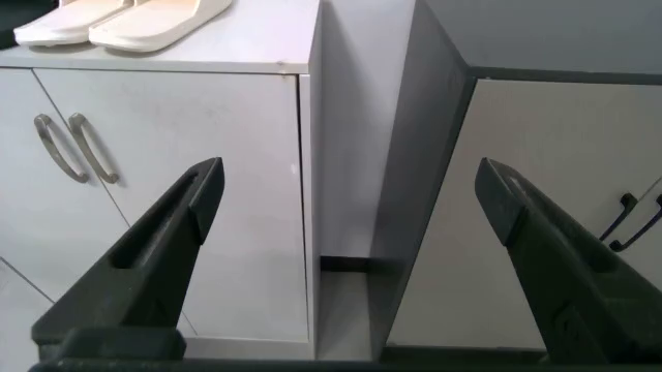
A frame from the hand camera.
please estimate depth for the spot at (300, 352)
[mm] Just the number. 765
